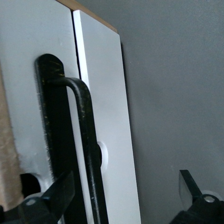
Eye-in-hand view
From the fingertips, the distance to the black bar handle at column 83, row 140 comes to 2.2 inches.
